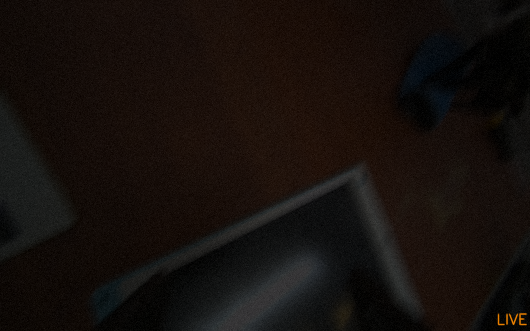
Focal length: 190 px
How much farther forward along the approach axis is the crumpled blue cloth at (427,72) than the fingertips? 25.5 centimeters.
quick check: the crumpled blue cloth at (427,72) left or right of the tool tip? Right.
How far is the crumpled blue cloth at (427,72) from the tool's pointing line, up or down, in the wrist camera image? 8.6 centimeters up.
